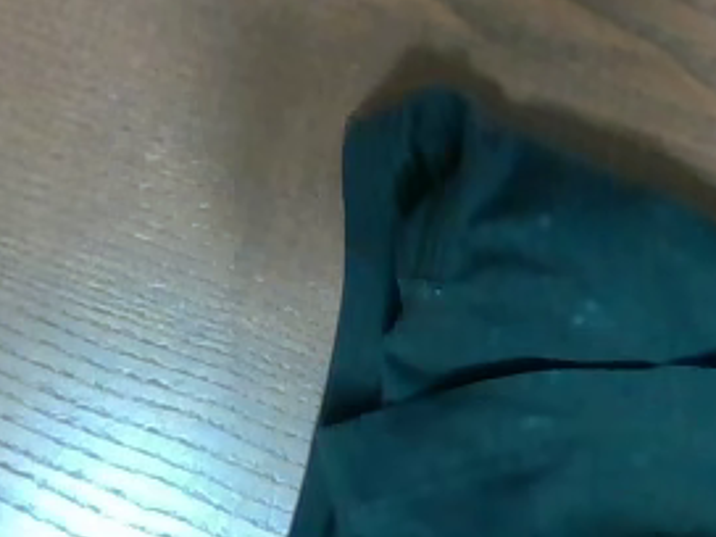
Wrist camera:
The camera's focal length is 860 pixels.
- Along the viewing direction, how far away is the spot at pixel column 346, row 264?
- Approx. 25.0cm
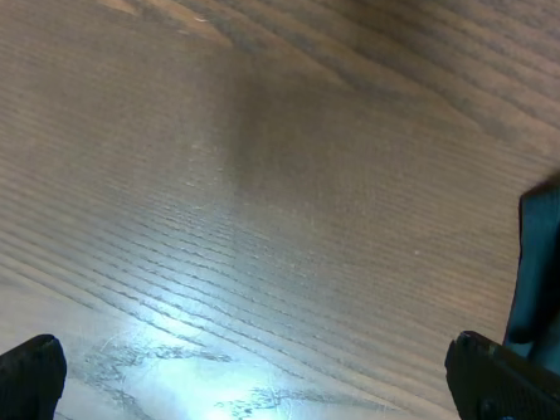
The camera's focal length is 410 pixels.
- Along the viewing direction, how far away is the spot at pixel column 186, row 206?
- Approx. 24.8cm
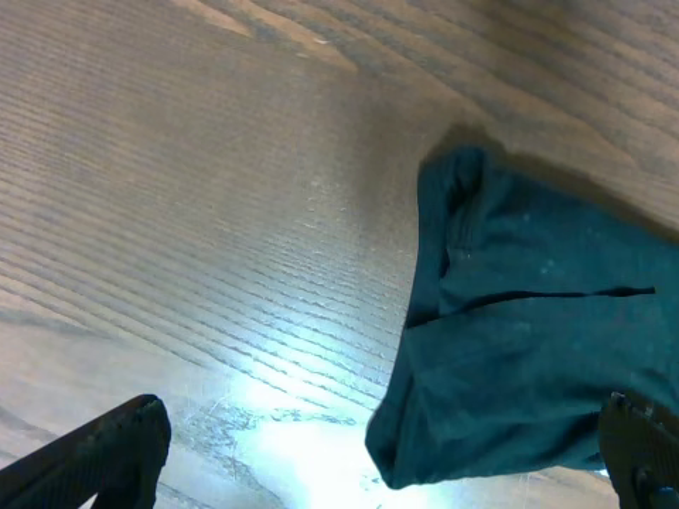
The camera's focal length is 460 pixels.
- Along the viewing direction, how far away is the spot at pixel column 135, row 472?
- Approx. 8.7cm
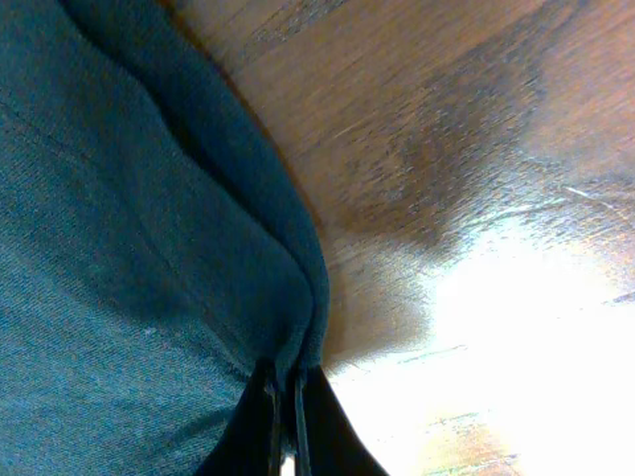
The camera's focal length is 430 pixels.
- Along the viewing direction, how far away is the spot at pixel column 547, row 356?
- Approx. 9.0cm
